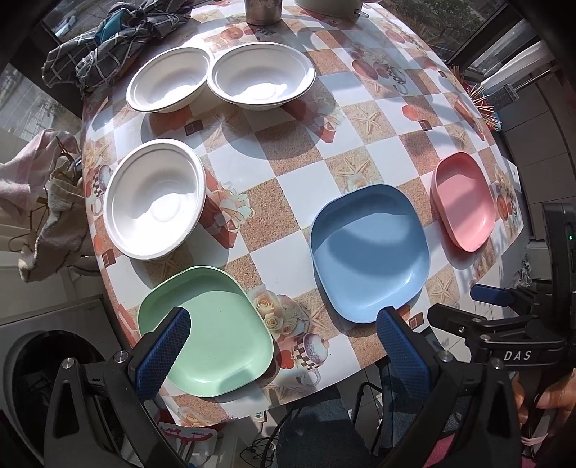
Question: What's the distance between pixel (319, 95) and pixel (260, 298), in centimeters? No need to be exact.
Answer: 31 cm

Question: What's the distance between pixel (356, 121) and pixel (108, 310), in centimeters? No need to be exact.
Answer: 117 cm

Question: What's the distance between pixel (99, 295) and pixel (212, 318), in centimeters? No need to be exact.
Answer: 96 cm

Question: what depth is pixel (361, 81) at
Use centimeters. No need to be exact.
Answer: 29 cm

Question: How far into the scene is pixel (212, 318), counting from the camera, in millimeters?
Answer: 259 mm

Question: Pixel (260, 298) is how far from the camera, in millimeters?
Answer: 263 mm

